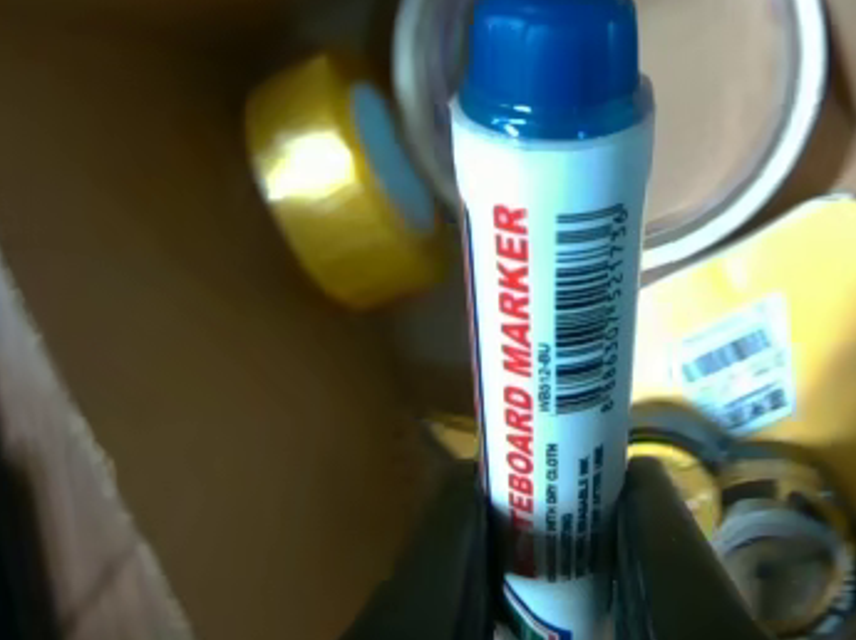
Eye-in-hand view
Q: What is the larger object in real life, the blue cap at pixel (x=549, y=88) or the small yellow tape roll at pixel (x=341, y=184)?
A: small yellow tape roll
Q: quick depth q: does the small yellow tape roll need to go farther from the cam or closer to the cam to get to the blue cap at pixel (x=549, y=88)?
A: closer
Q: The blue cap at pixel (x=549, y=88) stays where it is. Does the small yellow tape roll need to be moved left or right to reach it?
A: right
